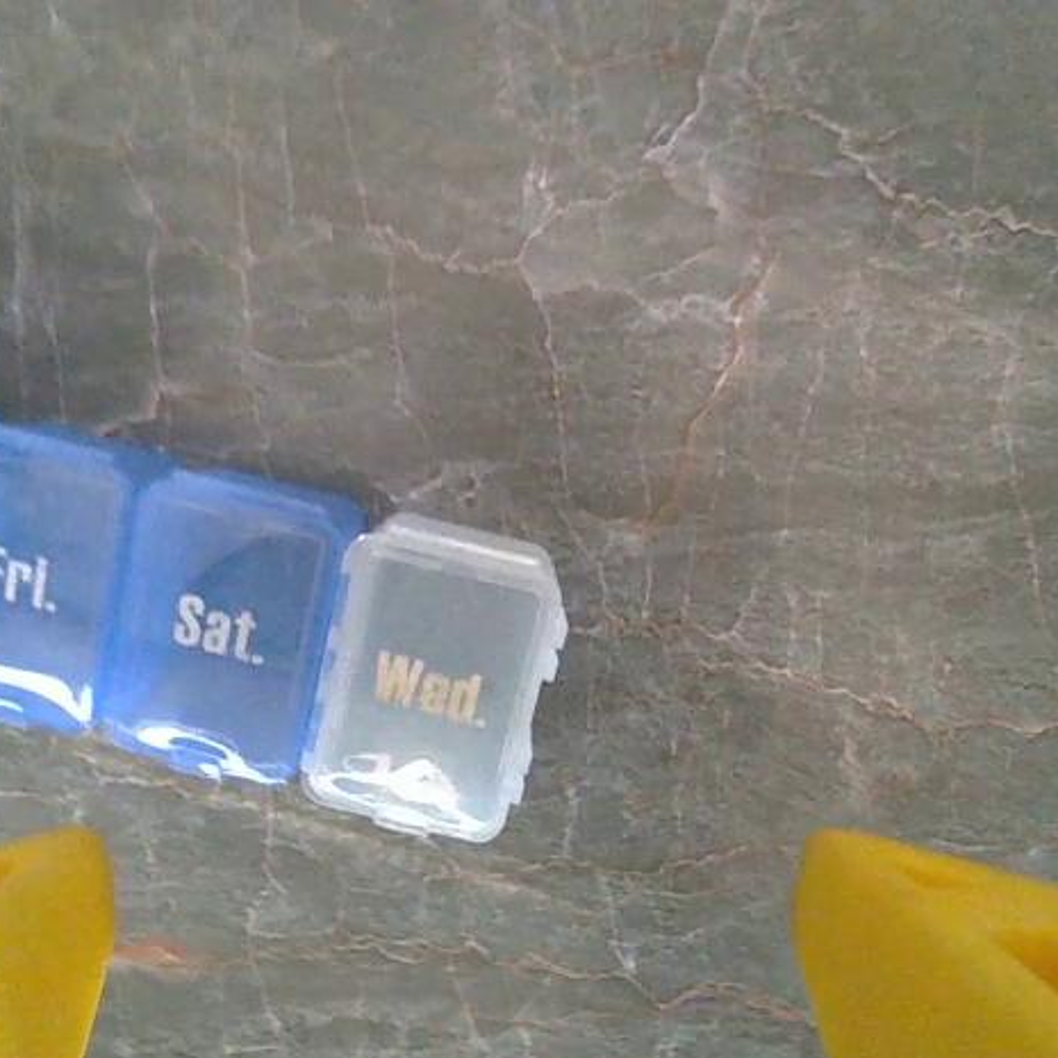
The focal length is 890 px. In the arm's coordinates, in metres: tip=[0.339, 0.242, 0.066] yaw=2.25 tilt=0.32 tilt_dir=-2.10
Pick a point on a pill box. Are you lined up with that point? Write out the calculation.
Pill box: pixel (449, 635)
Spot straight below the gripper: (476, 771)
Error right in the picture ≈ -0.003 m
Error up in the picture ≈ 0.019 m
Picture right, in the arm's axes = (cos(yaw), sin(yaw)) = (cos(2.25), sin(2.25)) = (-0.628, 0.778)
Picture up, in the arm's axes = (-sin(yaw), cos(yaw)) = (-0.778, -0.628)
Move = error right × picture right + error up × picture up = -0.003 × (-0.628, 0.778) + 0.019 × (-0.778, -0.628) = (-0.013, -0.014) m
New position = tip + move = (0.339, 0.242) + (-0.013, -0.014) = (0.326, 0.228) m
Distance to move = √((-0.013)² + (-0.014)²) = 0.019 m
Lined up (within 0.02 m)? 0.019 < 0.02, so yes
